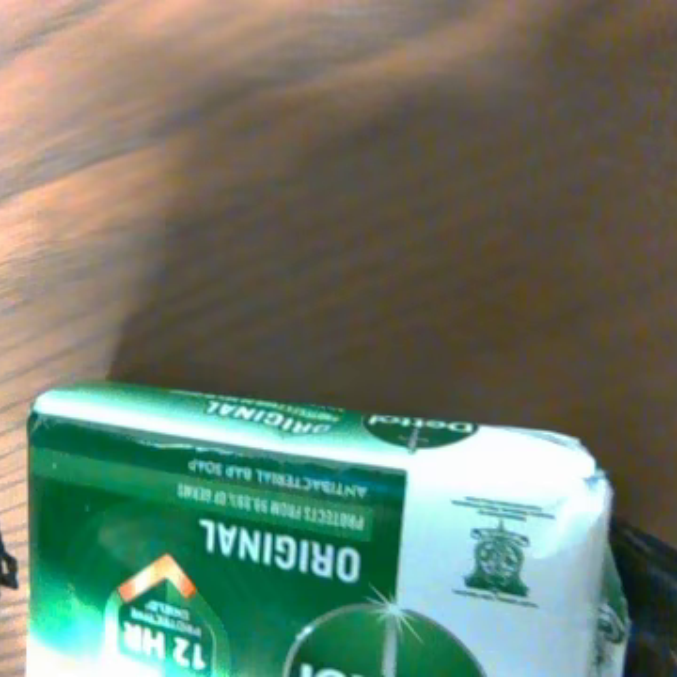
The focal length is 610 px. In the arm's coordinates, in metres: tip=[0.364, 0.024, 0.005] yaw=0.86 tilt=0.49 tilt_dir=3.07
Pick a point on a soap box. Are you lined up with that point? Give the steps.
Soap box: pixel (275, 538)
Where the gripper would land: (278, 559)
Error right in the image: about 0.003 m
Error up in the image: about 0.008 m
Image right, in the arm's axes = (cos(yaw), sin(yaw)) = (cos(0.86), sin(0.86)) = (0.652, 0.758)
Image up, in the arm's axes = (-sin(yaw), cos(yaw)) = (-0.758, 0.652)
Move = error right * image right + error up * image up = 0.003 * (0.652, 0.758) + 0.008 * (-0.758, 0.652) = (-0.004, 0.007) m
New position = tip + move = (0.364, 0.024) + (-0.004, 0.007) = (0.360, 0.031) m
Distance to move = sqrt((-0.004)^2 + 0.007^2) = 0.008 m
Lined up (within 0.02 m)? 0.008 < 0.02, so yes
